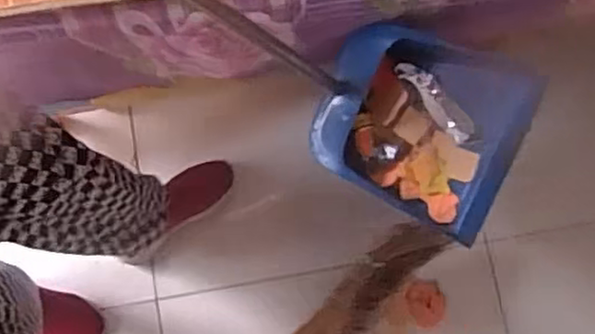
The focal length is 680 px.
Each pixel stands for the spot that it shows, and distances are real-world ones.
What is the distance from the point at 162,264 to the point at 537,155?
70.9 centimetres

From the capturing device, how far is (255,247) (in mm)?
1243

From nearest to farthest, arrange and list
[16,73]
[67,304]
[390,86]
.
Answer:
[16,73] < [390,86] < [67,304]

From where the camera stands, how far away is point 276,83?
4.122 feet

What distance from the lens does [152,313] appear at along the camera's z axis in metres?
1.209

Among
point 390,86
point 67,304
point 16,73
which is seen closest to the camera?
point 16,73

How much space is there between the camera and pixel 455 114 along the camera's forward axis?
94.8 centimetres

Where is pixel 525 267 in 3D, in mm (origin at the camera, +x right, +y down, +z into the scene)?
(420, 185, 1254)

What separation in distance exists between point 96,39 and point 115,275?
541mm

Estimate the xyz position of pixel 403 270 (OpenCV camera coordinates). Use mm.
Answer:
(168, 164, 1070)

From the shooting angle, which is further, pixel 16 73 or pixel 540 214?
pixel 540 214

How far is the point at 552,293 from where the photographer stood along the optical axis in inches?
49.69

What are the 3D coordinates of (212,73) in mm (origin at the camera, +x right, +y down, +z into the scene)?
(-121, -133, 959)

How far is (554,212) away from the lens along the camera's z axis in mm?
1265

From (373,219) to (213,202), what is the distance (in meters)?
0.288

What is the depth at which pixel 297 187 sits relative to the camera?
1260mm

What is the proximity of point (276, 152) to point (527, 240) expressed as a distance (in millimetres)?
495

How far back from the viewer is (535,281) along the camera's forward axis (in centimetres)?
125.4

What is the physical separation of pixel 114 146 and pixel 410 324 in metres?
0.630

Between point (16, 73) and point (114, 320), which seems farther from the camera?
point (114, 320)

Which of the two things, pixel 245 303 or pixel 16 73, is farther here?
pixel 245 303

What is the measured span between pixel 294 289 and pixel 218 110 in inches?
14.11

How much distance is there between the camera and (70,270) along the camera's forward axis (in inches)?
47.02
